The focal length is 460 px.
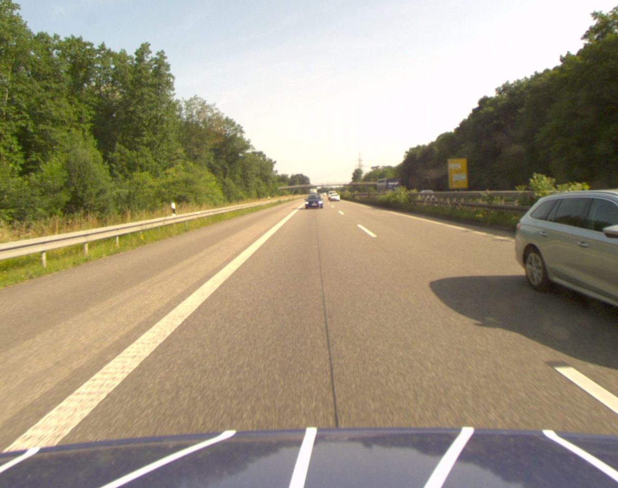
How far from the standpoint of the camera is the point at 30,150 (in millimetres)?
60251

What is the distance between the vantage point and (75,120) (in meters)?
70.6

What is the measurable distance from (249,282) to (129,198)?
35657 mm

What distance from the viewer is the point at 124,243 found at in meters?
15.0

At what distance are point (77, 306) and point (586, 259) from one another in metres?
7.52

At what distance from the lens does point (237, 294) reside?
7.98m

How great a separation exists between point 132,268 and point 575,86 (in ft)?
213

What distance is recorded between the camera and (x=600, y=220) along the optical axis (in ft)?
24.9

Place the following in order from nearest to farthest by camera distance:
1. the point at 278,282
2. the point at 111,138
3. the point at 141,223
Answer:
1. the point at 278,282
2. the point at 141,223
3. the point at 111,138

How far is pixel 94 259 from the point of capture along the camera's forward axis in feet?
40.7

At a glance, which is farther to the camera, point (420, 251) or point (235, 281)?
point (420, 251)

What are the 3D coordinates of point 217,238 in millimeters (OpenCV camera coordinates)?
(-3557, -271, 18067)

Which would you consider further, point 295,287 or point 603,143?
point 603,143

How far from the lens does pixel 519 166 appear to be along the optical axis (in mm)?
76804

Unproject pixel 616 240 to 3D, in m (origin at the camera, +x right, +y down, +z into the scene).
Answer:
(4.22, -0.06, 6.35)

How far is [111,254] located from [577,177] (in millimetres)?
68744

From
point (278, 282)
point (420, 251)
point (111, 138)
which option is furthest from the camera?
point (111, 138)

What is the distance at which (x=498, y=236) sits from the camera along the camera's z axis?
7.95 meters

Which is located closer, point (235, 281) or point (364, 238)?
point (235, 281)

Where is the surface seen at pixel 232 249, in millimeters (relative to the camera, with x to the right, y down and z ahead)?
(-2379, 111, 14481)

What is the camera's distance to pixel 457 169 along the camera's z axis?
72522 mm

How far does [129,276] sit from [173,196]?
27.2 meters

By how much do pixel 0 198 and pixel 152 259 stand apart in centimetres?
1947
